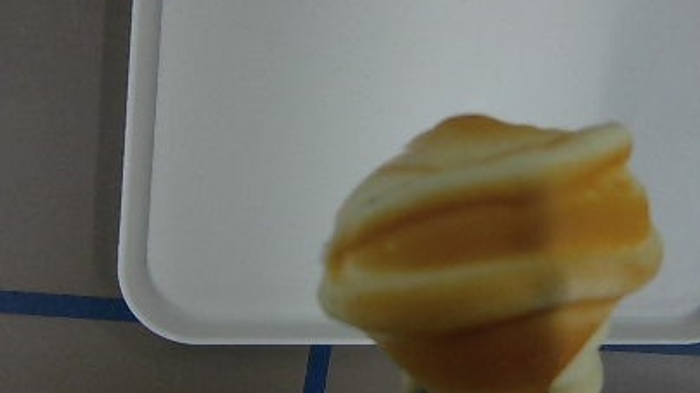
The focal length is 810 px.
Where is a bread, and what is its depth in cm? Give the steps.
Pixel: (487, 253)
Opposite edges: (339, 216), (613, 308)
Size in pixels = √((613 - 339)² + (308 - 216)²) = 289 px
Actual size ≈ 4.5 cm
Distance from the camera = focal length × actual size / size in pixels = 810 × 4.5 / 289 = 12.6 cm
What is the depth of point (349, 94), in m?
0.36
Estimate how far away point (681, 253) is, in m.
0.41
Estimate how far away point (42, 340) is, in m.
0.35
